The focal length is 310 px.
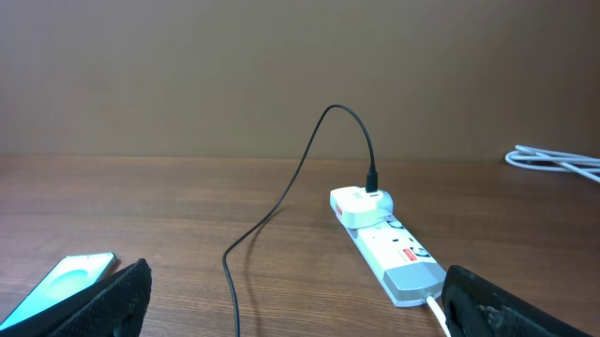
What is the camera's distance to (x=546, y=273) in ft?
1.085

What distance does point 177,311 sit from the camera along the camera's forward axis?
0.307 m

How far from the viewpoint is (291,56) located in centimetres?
56.0

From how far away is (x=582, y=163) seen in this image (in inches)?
21.41

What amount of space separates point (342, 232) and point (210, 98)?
15.29 inches

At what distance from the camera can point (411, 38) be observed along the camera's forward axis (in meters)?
0.521

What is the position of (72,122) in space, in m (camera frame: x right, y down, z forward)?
(-0.510, -0.104, 0.685)

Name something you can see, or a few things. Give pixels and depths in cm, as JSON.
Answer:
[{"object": "charger", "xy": [358, 204], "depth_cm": 37.1}]

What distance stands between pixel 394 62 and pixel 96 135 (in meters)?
0.662

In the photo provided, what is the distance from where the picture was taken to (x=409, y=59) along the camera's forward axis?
53.6 centimetres

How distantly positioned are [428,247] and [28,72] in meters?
0.843

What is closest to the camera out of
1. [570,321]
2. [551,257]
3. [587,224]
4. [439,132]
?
[570,321]

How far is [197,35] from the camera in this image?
565 mm

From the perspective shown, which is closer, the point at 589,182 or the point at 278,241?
the point at 278,241

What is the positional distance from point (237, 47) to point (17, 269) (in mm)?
464

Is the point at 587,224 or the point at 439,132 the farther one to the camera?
the point at 439,132

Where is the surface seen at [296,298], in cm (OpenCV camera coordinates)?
(0.0, 13.6, 31.5)

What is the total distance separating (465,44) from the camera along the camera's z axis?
1.687 ft
